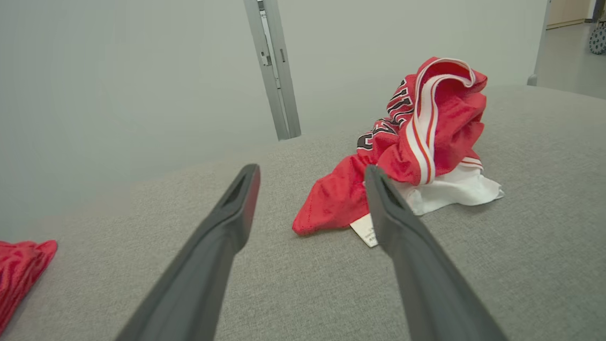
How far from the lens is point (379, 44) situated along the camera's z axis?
2.531 feet

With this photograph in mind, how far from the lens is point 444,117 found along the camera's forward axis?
0.910 feet

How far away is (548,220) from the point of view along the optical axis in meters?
0.243

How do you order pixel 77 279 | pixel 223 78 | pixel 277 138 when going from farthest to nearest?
pixel 277 138 > pixel 223 78 > pixel 77 279

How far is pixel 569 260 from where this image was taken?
212 millimetres

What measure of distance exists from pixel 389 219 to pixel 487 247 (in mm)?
207

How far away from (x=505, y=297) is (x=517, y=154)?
213 millimetres

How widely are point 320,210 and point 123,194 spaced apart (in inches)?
14.07

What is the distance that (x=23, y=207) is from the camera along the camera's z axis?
725 millimetres

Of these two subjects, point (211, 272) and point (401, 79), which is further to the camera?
point (401, 79)

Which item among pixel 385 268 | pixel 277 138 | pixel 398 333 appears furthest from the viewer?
pixel 277 138

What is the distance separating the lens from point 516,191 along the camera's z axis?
277 mm

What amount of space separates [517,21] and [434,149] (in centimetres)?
97.8

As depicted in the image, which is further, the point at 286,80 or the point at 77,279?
the point at 286,80

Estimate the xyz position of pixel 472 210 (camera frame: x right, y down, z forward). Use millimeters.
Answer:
(173, 41, 266)

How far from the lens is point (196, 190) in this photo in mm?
388

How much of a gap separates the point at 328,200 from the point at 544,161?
275mm

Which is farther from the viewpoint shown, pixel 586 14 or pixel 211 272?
pixel 586 14

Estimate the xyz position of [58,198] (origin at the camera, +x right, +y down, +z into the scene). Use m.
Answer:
(-0.717, 0.083, 0.740)

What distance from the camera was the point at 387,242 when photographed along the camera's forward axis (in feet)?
0.287

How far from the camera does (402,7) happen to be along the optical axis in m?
0.738

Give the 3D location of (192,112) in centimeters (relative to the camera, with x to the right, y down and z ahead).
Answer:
(-31.1, -16.3, 72.8)

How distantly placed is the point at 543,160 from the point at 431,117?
16.5cm
